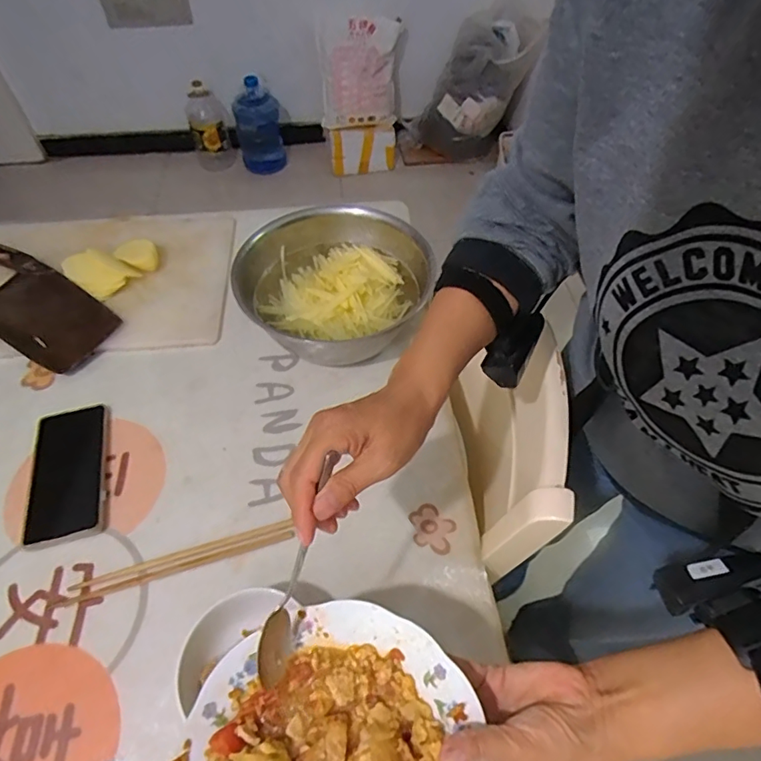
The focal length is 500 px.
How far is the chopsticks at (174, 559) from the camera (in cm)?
49.7
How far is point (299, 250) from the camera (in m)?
0.61
